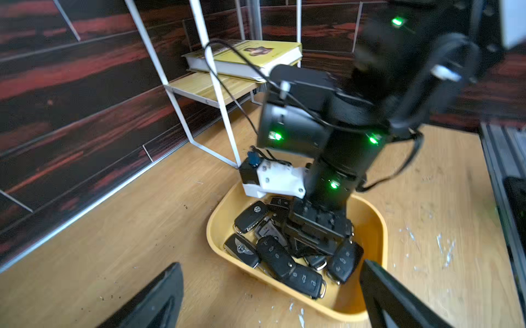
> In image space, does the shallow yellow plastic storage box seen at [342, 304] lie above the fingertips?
No.
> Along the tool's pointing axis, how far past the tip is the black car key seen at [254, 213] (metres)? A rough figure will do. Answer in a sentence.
The approach-axis offset between the TCP and the black car key seen at [254, 213] is 0.21 m.
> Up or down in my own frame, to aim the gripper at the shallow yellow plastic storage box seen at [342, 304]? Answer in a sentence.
In the end effector's frame, pointing straight at the shallow yellow plastic storage box seen at [342, 304] requires the gripper to move down.
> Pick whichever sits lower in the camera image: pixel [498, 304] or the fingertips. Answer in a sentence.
In the camera image, pixel [498, 304] appears lower than the fingertips.
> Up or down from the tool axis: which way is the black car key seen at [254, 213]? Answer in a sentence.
In the gripper's frame, pointing straight at the black car key seen at [254, 213] requires the gripper to move down.
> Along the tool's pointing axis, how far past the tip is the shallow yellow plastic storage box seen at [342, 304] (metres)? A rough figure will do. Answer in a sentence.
The approach-axis offset between the TCP and the shallow yellow plastic storage box seen at [342, 304] is 0.08 m.
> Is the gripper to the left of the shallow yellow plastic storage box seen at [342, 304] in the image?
yes
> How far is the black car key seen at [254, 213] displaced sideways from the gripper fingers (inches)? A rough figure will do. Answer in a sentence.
To be in line with the black car key seen at [254, 213], the fingertips should slide 1 in left.
